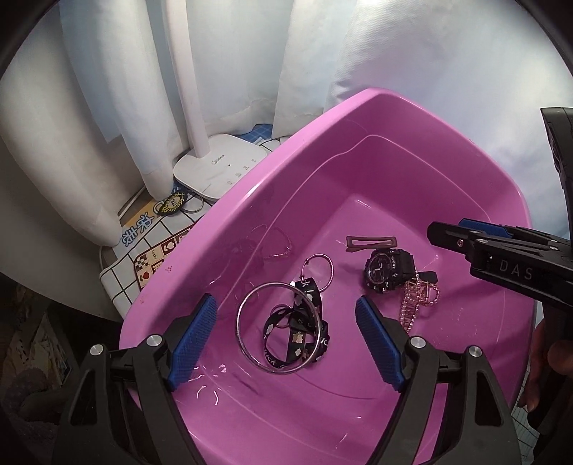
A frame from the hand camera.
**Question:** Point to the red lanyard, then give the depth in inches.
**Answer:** no red lanyard visible

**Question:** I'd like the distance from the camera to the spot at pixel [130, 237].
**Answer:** 11.8 inches

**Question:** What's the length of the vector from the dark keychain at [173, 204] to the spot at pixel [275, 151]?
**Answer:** 10.3 inches

